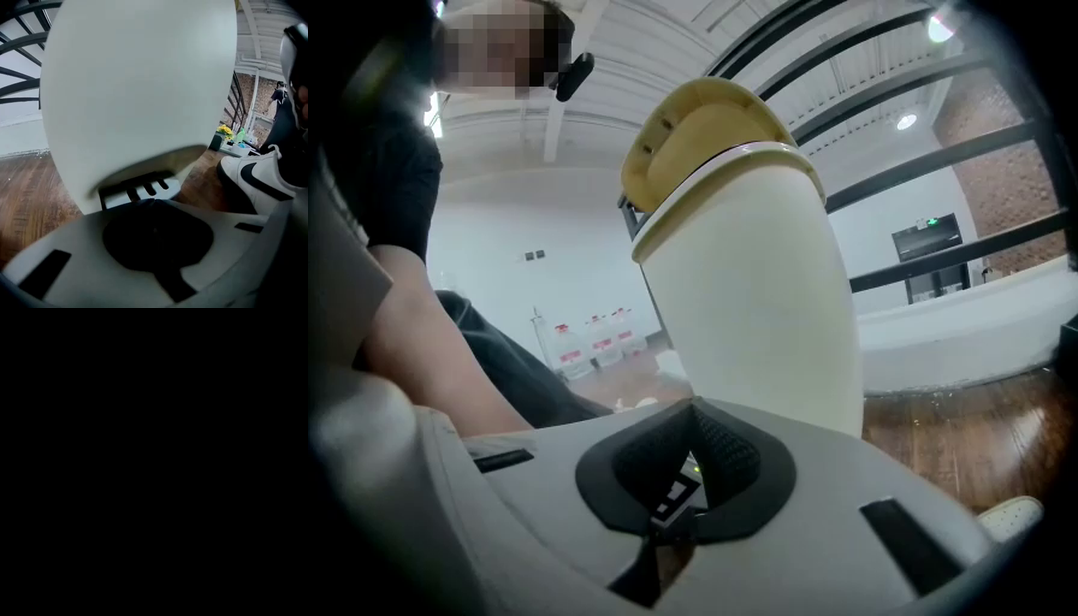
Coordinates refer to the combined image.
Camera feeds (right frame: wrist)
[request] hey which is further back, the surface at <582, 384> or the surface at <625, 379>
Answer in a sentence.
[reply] That's the surface at <582, 384>.
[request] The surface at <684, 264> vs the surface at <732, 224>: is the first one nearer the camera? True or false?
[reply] False.
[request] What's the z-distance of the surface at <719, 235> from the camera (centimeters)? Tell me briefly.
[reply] 13.6 cm from the camera.
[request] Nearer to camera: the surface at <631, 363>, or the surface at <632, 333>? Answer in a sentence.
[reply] I'd say the surface at <631, 363>.
